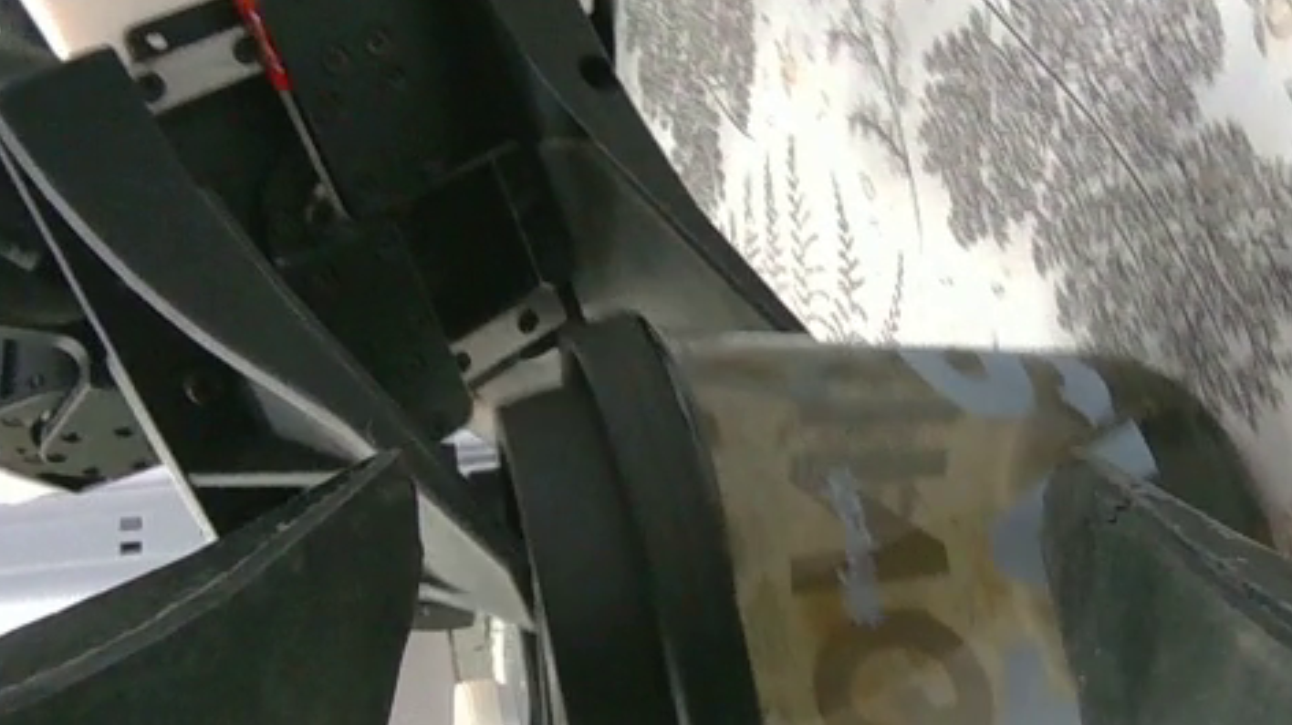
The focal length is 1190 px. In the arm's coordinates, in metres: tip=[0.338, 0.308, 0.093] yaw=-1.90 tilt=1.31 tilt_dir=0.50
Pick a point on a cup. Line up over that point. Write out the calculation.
Cup: pixel (907, 611)
Going straight down, the gripper lands at: (730, 467)
Gap right in the picture ≈ 0.007 m
Gap up in the picture ≈ -0.019 m
Picture right, in the arm's axes = (cos(yaw), sin(yaw)) = (cos(-1.90), sin(-1.90)) = (-0.323, -0.946)
Picture up, in the arm's axes = (-sin(yaw), cos(yaw)) = (0.946, -0.323)
Move = gap right · picture right + gap up · picture up = 0.007 · (-0.323, -0.946) + (-0.019) · (0.946, -0.323) = (-0.020, 0.000) m
Target = tip + move = (0.338, 0.308) + (-0.020, 0.000) = (0.318, 0.308) m
Length of the move = √((-0.020)² + 0.000²) = 0.02000 m
Lined up before the move (within 0.02 m)? 0.02000 ≥ 0.02, so no
